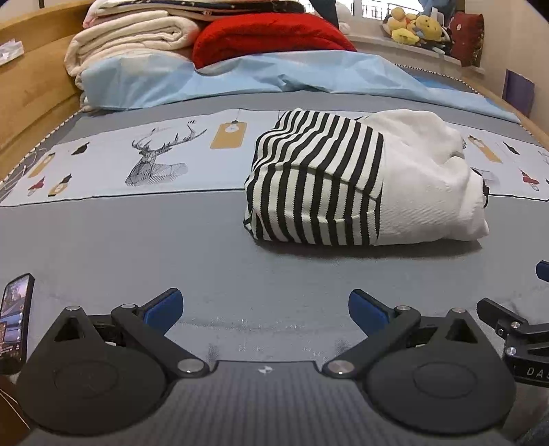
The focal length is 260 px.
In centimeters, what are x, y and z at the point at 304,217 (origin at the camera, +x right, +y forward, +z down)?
(3.8, 25.9, -1.3)

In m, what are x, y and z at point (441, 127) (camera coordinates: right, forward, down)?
(0.267, 0.301, -0.157)

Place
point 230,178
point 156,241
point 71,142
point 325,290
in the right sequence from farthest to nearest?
point 71,142 → point 230,178 → point 156,241 → point 325,290

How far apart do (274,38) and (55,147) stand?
84.0cm

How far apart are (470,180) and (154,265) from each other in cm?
41.1

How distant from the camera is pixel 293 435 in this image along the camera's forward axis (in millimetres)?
38

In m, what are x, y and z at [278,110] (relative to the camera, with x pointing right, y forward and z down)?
(0.028, 0.595, -0.300)

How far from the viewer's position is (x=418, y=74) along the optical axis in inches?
36.39

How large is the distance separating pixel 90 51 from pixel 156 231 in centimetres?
104.4

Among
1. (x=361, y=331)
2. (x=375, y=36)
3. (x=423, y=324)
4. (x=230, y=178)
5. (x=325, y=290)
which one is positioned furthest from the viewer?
(x=375, y=36)

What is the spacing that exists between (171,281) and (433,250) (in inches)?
12.75

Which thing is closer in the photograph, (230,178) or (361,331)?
(361,331)

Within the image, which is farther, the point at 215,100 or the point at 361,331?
the point at 215,100

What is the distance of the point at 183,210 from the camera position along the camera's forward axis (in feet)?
1.151

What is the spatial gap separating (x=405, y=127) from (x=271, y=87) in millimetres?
517

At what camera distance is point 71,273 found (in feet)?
0.919

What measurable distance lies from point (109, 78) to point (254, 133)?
659 mm

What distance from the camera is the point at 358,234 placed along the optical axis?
26.5 cm

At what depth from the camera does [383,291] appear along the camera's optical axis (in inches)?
9.88

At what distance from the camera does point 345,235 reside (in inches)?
10.52

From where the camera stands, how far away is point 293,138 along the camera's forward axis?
304 mm

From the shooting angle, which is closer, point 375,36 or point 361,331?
point 361,331

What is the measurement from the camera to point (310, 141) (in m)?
0.296
